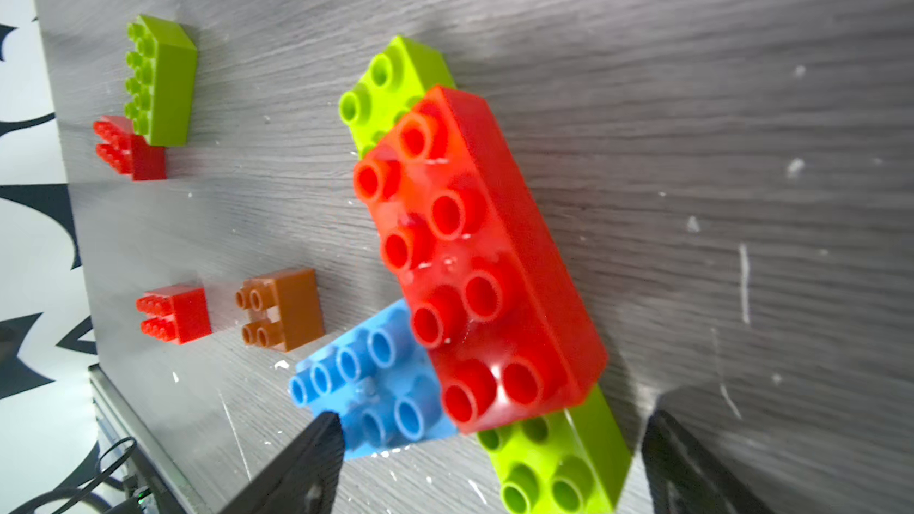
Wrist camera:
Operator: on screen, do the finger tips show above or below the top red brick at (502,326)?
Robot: In the image, the finger tips are below the top red brick at (502,326).
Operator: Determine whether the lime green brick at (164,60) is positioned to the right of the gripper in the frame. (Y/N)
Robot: N
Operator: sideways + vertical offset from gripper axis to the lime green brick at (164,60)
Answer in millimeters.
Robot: Move 196 millimeters left and 70 millimeters up.
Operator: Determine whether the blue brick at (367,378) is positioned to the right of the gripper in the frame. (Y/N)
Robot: N
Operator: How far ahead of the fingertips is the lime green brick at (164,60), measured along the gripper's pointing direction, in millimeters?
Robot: Estimated 164 millimeters.
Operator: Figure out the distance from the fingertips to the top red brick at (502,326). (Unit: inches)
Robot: 1.3 inches.
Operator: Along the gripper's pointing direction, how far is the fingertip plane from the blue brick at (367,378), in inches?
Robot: Around 0.4 inches to go.
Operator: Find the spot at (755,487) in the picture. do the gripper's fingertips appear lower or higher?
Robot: The gripper's fingertips are higher in the picture.
